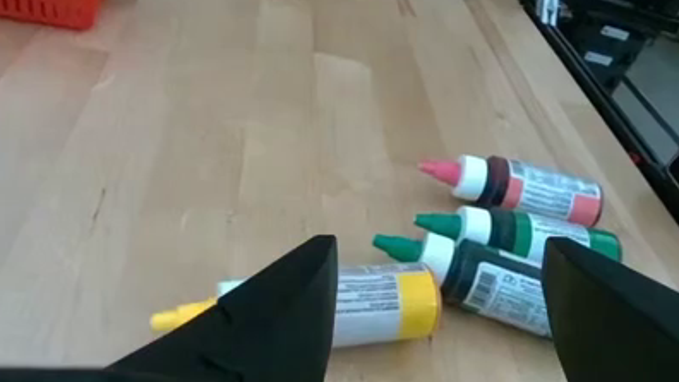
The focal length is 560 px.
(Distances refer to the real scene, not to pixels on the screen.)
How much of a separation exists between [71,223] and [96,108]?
0.09 meters

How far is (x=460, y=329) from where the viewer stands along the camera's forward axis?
0.934ft

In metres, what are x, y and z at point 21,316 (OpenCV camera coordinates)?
(-0.127, 0.050, 0.236)

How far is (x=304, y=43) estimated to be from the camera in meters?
0.47

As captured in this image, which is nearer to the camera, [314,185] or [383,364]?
[383,364]

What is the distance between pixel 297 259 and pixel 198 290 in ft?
0.60

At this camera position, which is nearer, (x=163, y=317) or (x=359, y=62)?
(x=163, y=317)

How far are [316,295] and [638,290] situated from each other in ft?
0.16

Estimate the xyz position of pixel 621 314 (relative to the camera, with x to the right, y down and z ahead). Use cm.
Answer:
(3.9, 1.7, 7.4)

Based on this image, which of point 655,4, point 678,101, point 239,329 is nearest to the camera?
point 239,329

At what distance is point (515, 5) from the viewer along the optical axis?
692 mm

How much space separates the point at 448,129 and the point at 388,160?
0.07 meters

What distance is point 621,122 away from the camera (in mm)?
517

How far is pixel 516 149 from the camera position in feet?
1.41

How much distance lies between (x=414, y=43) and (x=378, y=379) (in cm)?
35.6

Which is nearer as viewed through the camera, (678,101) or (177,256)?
(177,256)

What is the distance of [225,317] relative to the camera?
7.3 cm

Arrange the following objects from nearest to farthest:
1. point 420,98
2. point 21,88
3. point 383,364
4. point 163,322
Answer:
point 163,322, point 383,364, point 21,88, point 420,98

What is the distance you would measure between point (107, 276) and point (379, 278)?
0.12 meters

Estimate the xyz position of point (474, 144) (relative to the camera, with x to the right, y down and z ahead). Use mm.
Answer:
(103, -35, 416)

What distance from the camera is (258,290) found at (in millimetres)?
81

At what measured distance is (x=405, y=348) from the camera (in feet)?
0.88

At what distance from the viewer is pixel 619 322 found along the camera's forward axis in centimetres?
7.4
